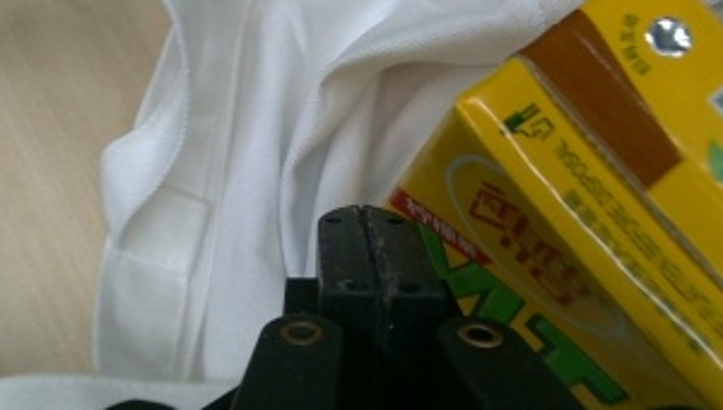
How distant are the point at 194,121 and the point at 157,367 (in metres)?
0.076

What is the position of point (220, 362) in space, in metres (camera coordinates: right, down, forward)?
(-0.038, 0.042, 0.136)

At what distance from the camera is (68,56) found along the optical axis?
6.84 inches

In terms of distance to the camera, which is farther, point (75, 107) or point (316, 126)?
point (75, 107)

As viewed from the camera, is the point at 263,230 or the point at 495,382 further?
the point at 263,230

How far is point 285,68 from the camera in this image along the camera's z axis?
152mm

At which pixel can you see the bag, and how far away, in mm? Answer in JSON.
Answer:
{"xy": [280, 112], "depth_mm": 146}

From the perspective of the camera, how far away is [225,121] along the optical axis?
0.553ft

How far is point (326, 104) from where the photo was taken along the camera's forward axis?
142mm

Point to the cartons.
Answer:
(630,198)

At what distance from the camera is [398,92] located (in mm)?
174

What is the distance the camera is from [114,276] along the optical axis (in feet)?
0.465

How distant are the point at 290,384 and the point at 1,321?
0.140 metres

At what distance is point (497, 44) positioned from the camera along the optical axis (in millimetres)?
145

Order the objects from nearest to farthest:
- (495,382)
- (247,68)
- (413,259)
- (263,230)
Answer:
(495,382), (413,259), (263,230), (247,68)

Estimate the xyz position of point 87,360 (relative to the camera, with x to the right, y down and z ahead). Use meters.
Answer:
(-0.084, 0.048, 0.152)

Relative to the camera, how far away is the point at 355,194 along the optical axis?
15.0cm

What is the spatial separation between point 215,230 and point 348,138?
0.164ft

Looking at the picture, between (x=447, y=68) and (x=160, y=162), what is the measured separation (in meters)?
0.094
